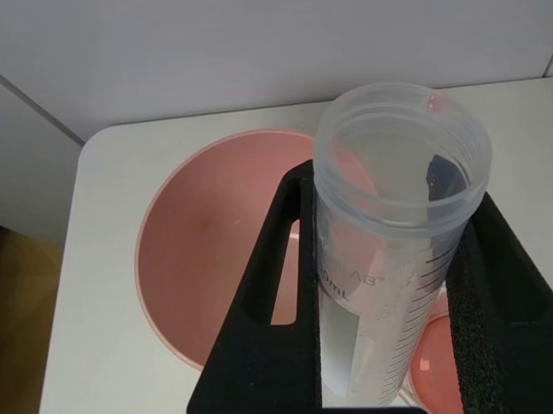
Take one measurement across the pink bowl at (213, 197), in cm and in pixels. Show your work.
True size ≈ 13.2 cm
Opposite edges: (153, 329), (256, 131)
Apparent size = sqrt((256 - 153)^2 + (329 - 131)^2) = 223 px
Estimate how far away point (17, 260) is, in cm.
123.6
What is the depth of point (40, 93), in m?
0.366
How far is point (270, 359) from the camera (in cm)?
7.1
